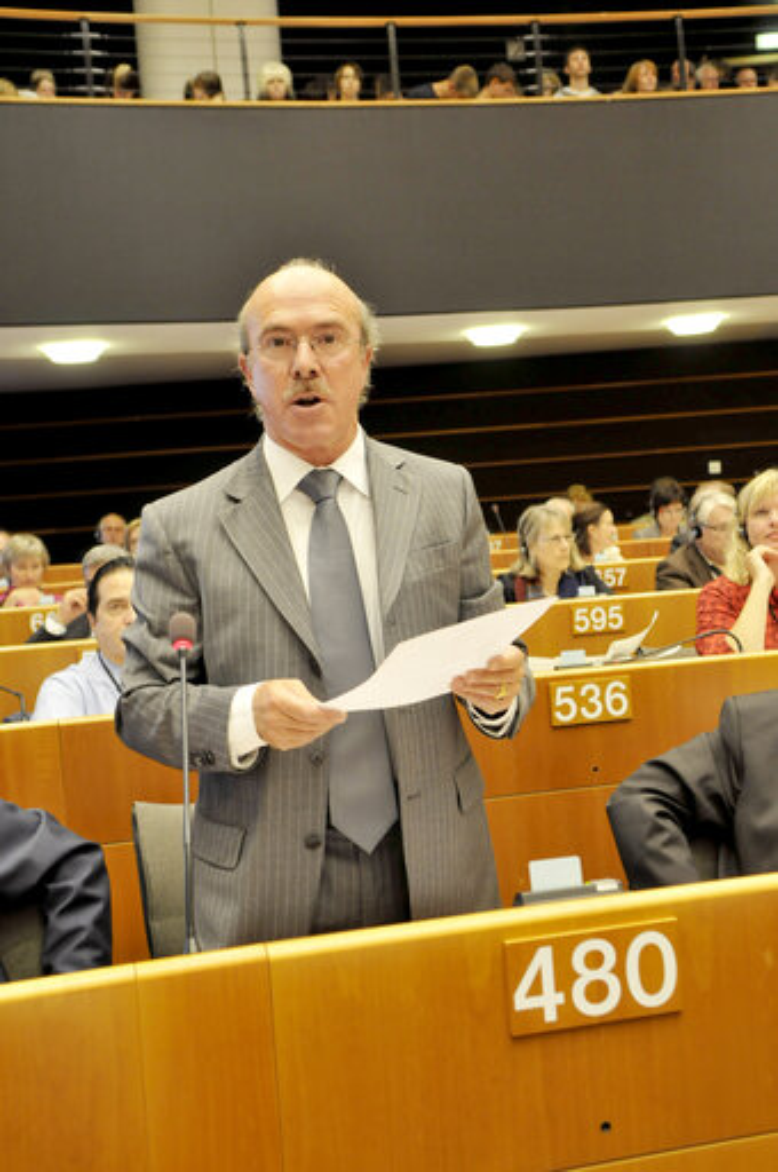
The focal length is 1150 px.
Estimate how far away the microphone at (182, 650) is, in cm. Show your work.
Edge pixels: (184, 613), (184, 952)
Actual size across the line of sight ≈ 38.7 cm
Size in the image = 952 - 613 = 339 px
Depth = focal length * actual size / size in the image = 1150 * 38.7 / 339 = 131.3 cm
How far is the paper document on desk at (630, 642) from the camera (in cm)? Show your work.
Edge pixels: (601, 660), (657, 620)
Actual size across the line of sight ≈ 19.5 cm
Size in the image = sqrt((657 - 601)^2 + (660 - 620)^2) = 69 px
Depth = focal length * actual size / size in the image = 1150 * 19.5 / 69 = 325.0 cm
